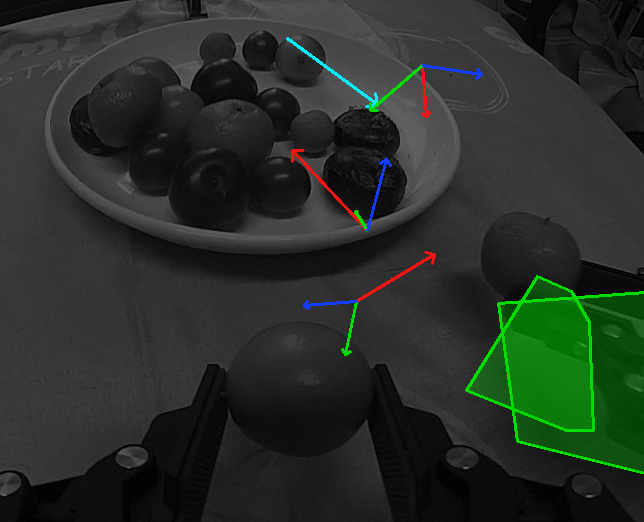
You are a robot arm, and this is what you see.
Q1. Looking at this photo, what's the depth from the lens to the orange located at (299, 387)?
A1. roughly 10 centimeters

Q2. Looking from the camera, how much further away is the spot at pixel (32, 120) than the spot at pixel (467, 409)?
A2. roughly 6 centimeters

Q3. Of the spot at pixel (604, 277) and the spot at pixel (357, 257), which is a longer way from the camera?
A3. the spot at pixel (357, 257)

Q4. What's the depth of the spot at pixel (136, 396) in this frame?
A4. roughly 15 centimeters

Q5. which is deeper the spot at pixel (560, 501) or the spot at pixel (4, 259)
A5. the spot at pixel (4, 259)

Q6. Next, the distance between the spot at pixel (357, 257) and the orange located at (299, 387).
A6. roughly 13 centimeters

